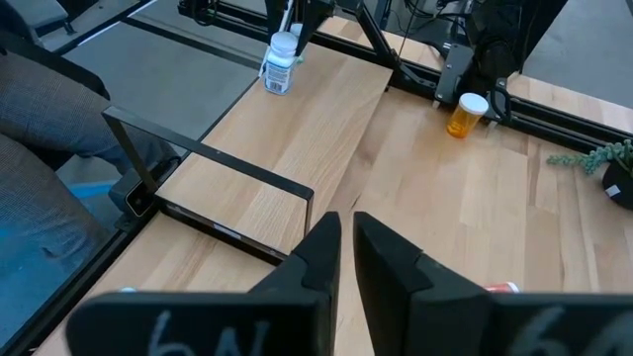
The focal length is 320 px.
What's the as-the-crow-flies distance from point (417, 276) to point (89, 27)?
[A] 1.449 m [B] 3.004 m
[B] 3.004 m
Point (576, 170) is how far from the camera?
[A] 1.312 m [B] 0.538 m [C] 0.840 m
[B] 0.538 m
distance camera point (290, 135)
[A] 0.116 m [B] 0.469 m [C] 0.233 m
[B] 0.469 m
